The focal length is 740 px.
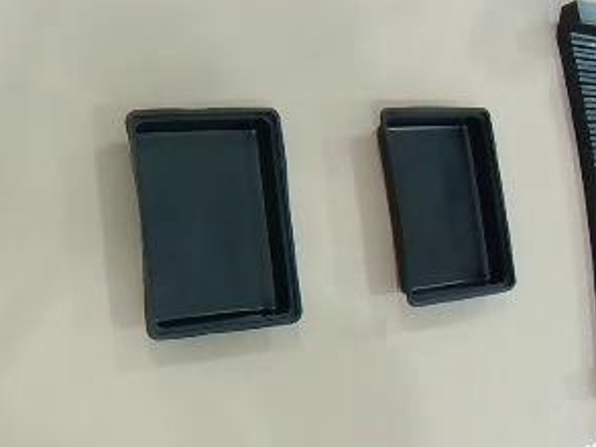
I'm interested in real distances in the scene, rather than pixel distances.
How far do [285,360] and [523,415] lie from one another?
305 mm

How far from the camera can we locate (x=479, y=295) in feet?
2.365

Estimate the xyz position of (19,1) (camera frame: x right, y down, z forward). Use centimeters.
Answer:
(-23.3, -20.0, 58.7)

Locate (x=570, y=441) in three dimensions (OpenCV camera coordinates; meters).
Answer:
(0.332, 0.245, 0.807)

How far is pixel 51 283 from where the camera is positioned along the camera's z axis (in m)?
0.573

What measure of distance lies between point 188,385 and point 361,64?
14.06 inches

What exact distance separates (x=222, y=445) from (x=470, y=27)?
1.720 feet

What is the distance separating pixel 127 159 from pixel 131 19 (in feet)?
0.428

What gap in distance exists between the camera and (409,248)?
698 millimetres

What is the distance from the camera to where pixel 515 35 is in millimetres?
829

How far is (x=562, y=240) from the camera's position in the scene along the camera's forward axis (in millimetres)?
824

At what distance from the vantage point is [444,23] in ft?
2.565

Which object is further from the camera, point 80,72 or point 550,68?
point 550,68

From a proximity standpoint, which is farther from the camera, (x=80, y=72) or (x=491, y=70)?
(x=491, y=70)

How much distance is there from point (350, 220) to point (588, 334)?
353 millimetres

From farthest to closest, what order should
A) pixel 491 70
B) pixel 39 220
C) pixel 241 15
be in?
pixel 491 70 > pixel 241 15 > pixel 39 220

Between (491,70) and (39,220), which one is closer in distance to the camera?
(39,220)

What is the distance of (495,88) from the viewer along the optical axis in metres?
0.802

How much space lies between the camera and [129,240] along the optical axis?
0.605m

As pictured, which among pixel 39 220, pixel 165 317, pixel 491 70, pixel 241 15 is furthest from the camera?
pixel 491 70

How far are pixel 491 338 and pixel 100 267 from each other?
0.418m

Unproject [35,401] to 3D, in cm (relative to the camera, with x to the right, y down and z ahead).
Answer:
(-21.2, 14.3, 55.6)

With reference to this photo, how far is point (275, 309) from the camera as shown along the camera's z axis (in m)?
0.646
